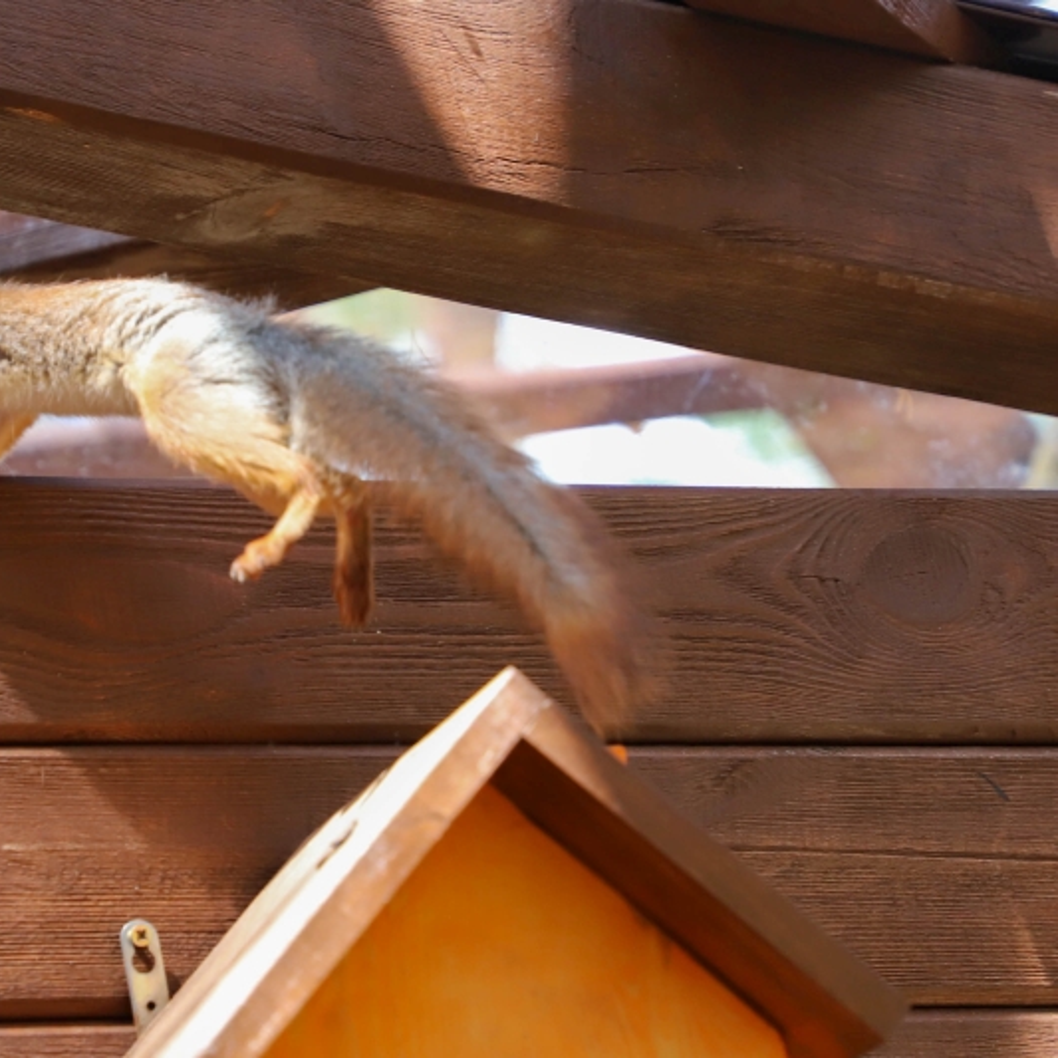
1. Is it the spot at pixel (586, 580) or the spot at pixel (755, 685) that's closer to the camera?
the spot at pixel (586, 580)
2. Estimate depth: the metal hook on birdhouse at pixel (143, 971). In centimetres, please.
about 95.6 centimeters
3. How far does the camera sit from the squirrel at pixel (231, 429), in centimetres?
about 96.0 centimeters
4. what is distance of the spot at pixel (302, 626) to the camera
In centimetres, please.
about 101.0 centimeters
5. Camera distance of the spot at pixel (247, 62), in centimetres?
about 92.9 centimeters
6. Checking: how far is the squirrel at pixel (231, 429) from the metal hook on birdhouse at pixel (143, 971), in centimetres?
about 23.6 centimeters
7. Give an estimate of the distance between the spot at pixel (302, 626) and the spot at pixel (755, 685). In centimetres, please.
about 21.2 centimeters
